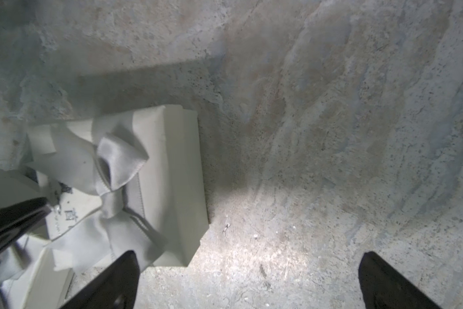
Question: To back off from the grey bow seen at (100, 169), should the gripper head right or left in the camera's view?
Answer: Right.

Question: With columns numbered from the left edge, is the column shift that would bring the grey bow seen at (100, 169) to the centre negative or positive?
Answer: Positive.

